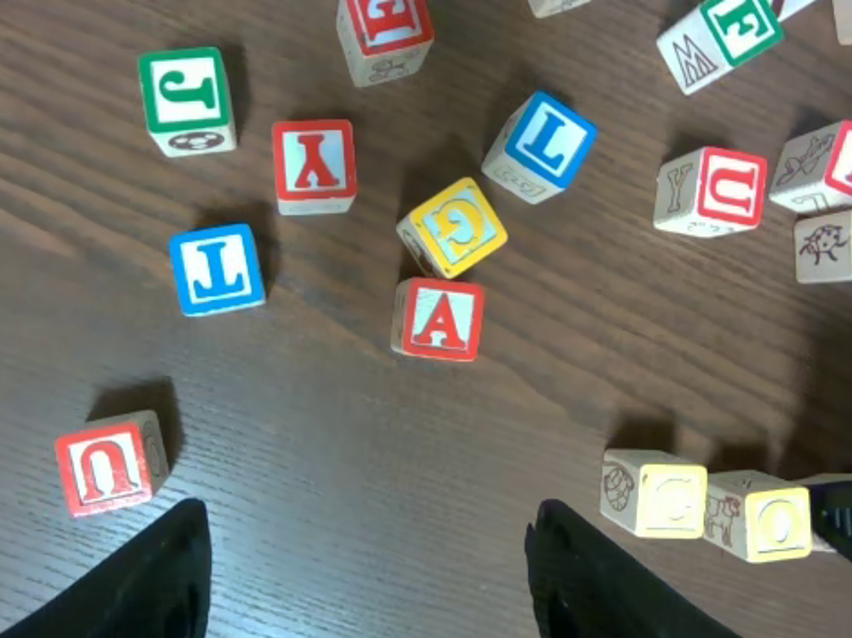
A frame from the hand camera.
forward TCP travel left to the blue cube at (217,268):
133 mm
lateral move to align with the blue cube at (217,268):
left: 54 mm
